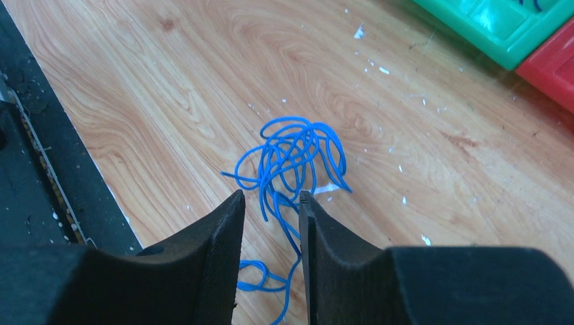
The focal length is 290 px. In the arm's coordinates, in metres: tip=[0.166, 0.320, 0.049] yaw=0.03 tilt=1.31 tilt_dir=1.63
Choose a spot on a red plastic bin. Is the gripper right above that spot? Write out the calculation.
Red plastic bin: at (547, 69)
Spot straight below the gripper: (282, 217)
Error right in the image ≈ 0.155 m
Error up in the image ≈ 0.071 m
Image right, in the arm's axes = (cos(yaw), sin(yaw)) = (cos(0.03), sin(0.03)) = (1.000, 0.030)
Image up, in the arm's axes = (-sin(yaw), cos(yaw)) = (-0.030, 1.000)
Move = error right × image right + error up × image up = 0.155 × (1.000, 0.030) + 0.071 × (-0.030, 1.000) = (0.153, 0.076) m
Target = tip + move = (0.166, 0.320) + (0.153, 0.076) = (0.319, 0.396) m
Length of the move = √(0.153² + 0.076²) = 0.171 m
Lined up (within 0.02 m)? 0.171 ≥ 0.02, so no
